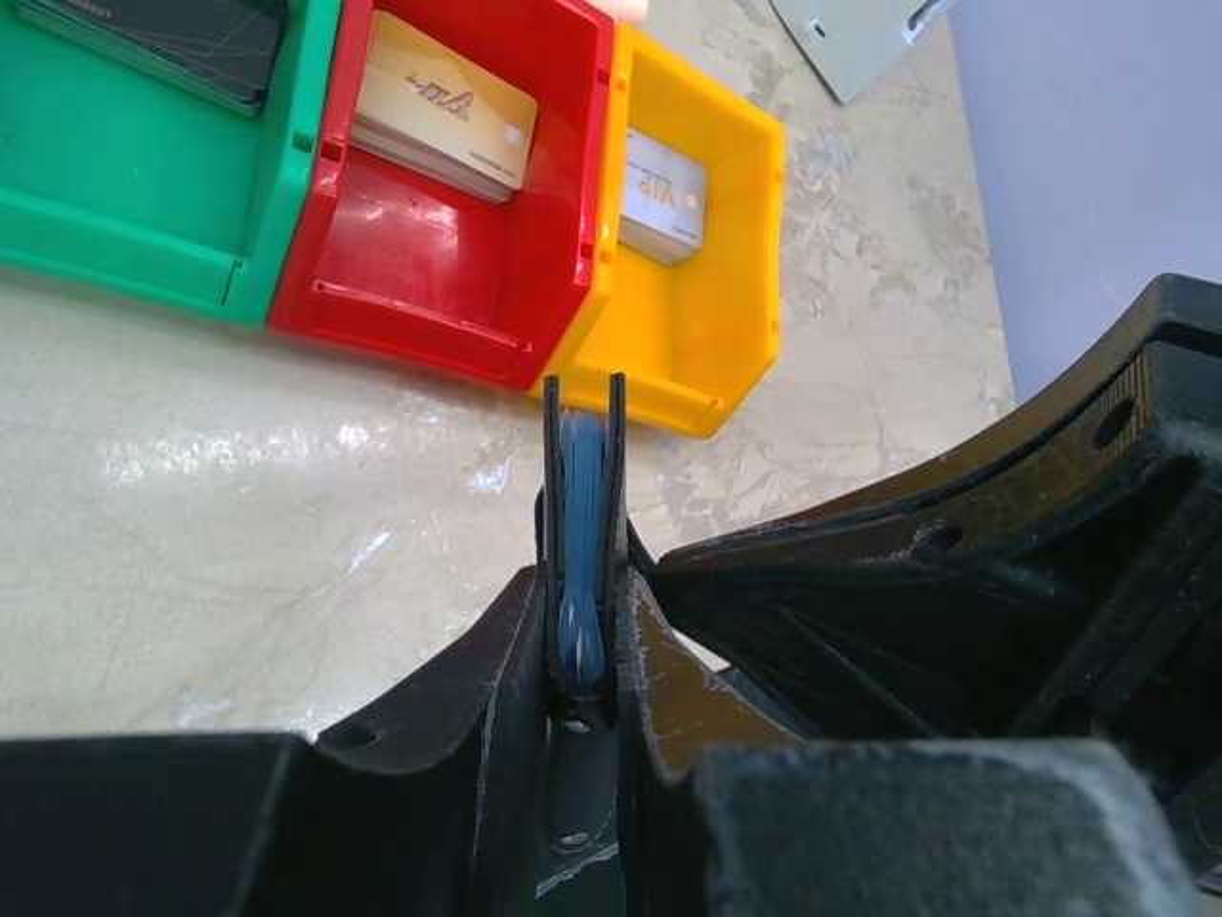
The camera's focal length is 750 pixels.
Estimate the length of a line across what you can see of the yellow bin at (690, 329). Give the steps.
Actual size ≈ 18.2 cm
Opposite edges: (648, 422), (719, 87)
Size in pixels = √((719 - 648)² + (422 - 87)²) = 342 px
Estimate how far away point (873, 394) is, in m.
0.58
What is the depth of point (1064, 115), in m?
0.66
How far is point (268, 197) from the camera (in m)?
0.27
